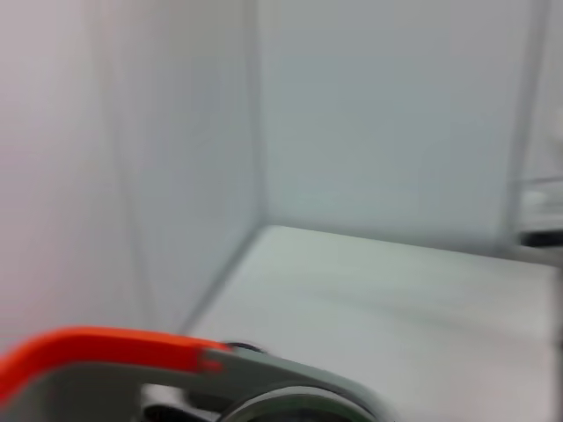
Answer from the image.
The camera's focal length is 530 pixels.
Tell me the distance from the viewpoint to point column 92, row 302. (in centimeters) Reply in plain English.
Answer: Looks like 48.1 centimetres.
Tell me the distance from the viewpoint to point column 326, row 65. (in centimeters) Reply in plain English.
Answer: Looks like 79.1 centimetres.
Tell me the distance from the viewpoint to point column 116, row 315. (in centimeters) Reply in plain English.
Answer: Looks like 52.1 centimetres.
Tell me the distance from the viewpoint to point column 100, row 308. (in centimeters) Reply in plain English.
Answer: Looks like 49.4 centimetres.
